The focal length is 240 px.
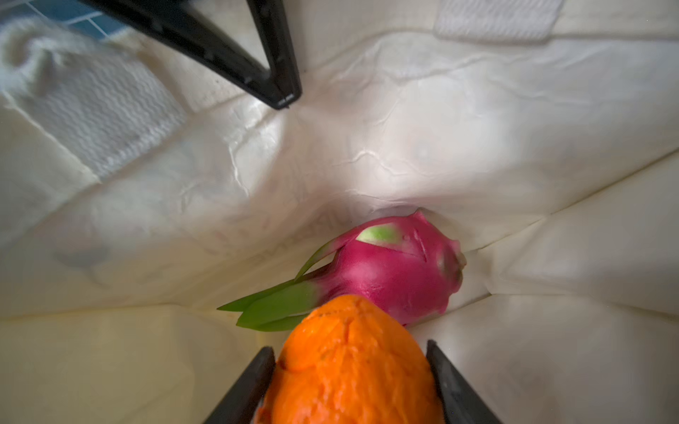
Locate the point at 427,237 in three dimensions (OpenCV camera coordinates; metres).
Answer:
(0.055, 0.010, 0.159)

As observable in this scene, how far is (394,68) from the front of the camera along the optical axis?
10.1 centimetres

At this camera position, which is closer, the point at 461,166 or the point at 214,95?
the point at 214,95

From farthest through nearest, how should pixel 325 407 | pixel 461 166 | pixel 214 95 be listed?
pixel 461 166, pixel 214 95, pixel 325 407

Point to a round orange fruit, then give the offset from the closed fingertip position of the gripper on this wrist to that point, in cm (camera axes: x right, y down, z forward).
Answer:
(353, 366), offset (0.4, -0.8, -2.0)

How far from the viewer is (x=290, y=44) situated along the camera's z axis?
0.082 m

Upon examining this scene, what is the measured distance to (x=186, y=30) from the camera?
0.215ft

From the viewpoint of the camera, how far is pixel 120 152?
0.291 ft

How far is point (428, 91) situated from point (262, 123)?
77mm

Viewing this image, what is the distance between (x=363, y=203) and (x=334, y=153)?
0.147ft

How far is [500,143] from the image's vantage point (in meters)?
0.122

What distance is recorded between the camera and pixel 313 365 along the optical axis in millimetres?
79

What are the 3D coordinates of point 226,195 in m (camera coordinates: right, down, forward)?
(-0.066, -0.013, 0.134)

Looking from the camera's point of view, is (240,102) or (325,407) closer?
(325,407)

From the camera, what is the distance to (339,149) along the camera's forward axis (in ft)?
0.446

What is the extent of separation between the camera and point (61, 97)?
2.98 inches

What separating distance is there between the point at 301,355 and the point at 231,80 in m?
0.092

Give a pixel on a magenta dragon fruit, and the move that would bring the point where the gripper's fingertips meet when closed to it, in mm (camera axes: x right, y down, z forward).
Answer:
(400, 271), offset (37, -20, 59)

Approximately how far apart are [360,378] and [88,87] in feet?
0.401
